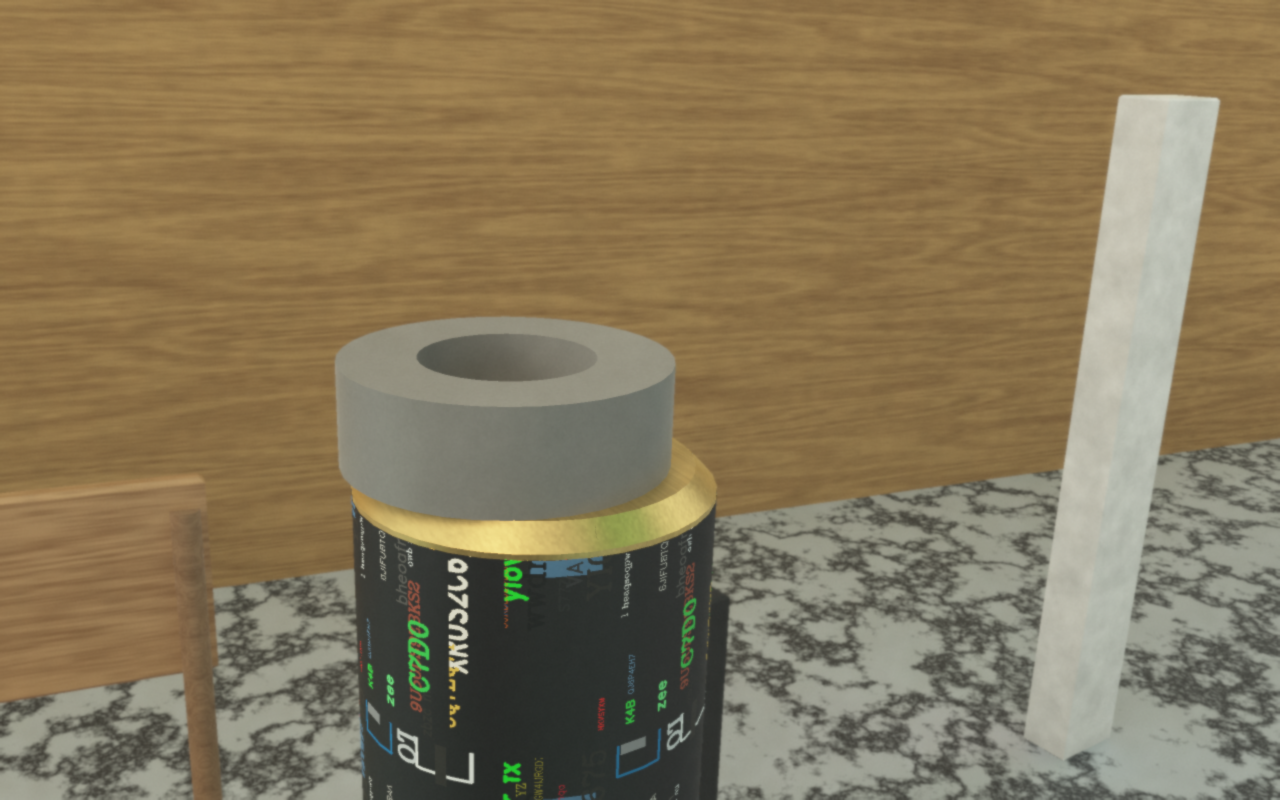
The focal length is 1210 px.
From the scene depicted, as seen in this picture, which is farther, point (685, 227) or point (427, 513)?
point (685, 227)

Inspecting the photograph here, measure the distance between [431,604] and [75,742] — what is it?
2306 millimetres

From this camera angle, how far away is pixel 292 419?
9.045 ft

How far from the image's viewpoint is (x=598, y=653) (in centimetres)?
19.8

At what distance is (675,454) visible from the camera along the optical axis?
226mm

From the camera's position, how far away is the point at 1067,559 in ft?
7.142

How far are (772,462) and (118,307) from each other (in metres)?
1.696

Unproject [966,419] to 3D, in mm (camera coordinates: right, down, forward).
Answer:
(960, 57, 3567)

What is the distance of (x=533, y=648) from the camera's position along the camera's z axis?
0.641 feet

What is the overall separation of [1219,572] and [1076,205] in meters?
1.104

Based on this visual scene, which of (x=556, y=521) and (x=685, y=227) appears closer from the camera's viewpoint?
(x=556, y=521)

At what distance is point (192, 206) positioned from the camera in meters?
2.541

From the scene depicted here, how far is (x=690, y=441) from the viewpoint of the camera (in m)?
3.203

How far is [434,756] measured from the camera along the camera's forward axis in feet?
0.673

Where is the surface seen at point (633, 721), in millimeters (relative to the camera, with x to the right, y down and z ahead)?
(-1, 55, 206)

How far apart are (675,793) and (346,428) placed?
0.290 ft

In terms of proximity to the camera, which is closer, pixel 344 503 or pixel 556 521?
pixel 556 521

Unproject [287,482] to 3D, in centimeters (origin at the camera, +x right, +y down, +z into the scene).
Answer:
(-81.2, 19.0, 279.5)

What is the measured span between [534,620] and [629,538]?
0.020m

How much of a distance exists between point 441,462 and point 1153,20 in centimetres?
371.4

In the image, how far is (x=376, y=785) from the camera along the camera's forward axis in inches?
8.61
